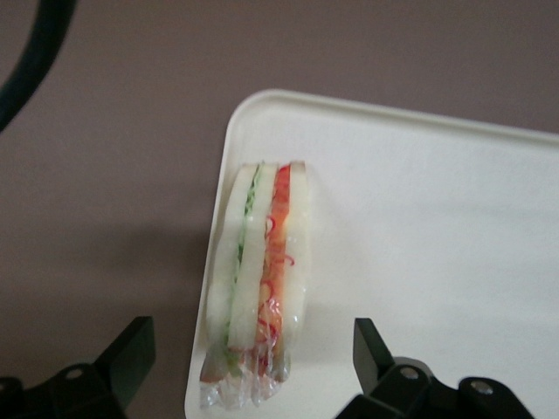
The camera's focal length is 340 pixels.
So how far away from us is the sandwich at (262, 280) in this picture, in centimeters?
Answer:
That's 17.5 centimeters.
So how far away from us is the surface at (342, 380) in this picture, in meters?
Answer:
I'd say 0.252 meters.
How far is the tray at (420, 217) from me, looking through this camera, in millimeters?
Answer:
It's 247 millimeters away.
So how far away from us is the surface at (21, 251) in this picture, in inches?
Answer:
10.1 inches from the camera.
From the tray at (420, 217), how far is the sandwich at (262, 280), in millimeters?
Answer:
My estimate is 136 millimeters.
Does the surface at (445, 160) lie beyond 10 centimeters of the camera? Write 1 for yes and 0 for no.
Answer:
1
